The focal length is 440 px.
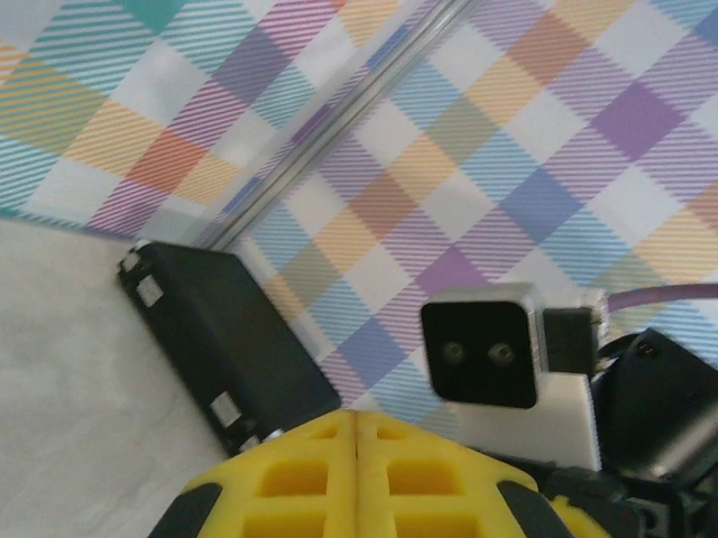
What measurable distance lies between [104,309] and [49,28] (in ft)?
0.921

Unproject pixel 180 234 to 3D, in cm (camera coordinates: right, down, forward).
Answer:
(-29.5, -6.1, 75.1)

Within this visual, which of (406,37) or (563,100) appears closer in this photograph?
(563,100)

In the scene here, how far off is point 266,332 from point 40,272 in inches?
10.50

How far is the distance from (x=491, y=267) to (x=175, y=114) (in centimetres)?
49.8

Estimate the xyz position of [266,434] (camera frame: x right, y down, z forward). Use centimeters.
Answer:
(-9.0, 17.1, 45.7)

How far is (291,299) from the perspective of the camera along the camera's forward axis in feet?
2.585

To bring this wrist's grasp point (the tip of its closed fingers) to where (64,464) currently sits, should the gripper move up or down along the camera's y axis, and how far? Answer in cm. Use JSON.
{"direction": "down", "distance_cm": 11.4}

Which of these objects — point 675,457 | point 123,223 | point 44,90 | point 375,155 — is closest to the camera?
point 675,457

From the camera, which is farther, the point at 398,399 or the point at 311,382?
the point at 398,399

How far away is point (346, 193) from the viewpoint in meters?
0.771

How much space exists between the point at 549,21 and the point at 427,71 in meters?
0.198

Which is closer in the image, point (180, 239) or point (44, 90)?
point (44, 90)

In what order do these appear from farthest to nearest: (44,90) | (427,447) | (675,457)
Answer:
(44,90) > (675,457) > (427,447)

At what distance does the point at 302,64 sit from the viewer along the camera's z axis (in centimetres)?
63.2

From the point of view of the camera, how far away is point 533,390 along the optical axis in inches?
5.96

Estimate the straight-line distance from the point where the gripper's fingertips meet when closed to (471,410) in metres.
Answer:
0.095

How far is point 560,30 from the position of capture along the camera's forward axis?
0.679m

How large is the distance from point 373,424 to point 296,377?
0.511 m

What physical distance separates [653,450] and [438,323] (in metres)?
0.115

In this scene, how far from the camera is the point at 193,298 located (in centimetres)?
51.9

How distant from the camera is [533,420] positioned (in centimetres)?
16.0

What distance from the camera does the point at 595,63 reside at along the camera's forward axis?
65.9 centimetres

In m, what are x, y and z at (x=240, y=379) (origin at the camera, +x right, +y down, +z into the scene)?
(-0.122, 0.119, 0.479)

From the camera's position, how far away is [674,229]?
607 mm

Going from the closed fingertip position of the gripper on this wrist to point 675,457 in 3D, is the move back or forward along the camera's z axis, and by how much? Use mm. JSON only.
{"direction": "forward", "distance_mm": 92}

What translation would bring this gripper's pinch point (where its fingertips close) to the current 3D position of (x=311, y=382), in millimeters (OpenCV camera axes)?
(-56, 116, 502)
